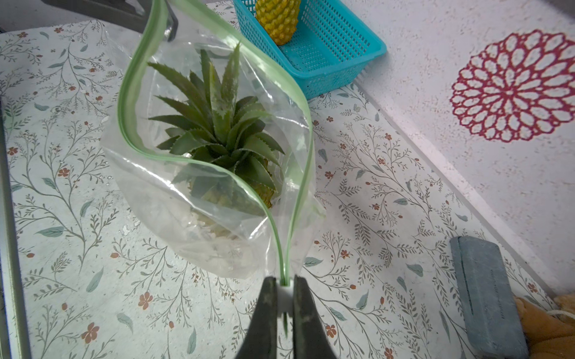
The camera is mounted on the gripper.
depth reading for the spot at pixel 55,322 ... 10.1in
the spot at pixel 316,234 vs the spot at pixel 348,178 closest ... the spot at pixel 316,234
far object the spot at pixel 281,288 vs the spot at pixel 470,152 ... the spot at pixel 470,152
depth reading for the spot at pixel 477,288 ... 12.9in
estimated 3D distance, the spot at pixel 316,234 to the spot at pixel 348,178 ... 5.4in
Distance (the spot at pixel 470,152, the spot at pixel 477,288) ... 10.4in
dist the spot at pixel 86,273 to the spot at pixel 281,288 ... 13.8in
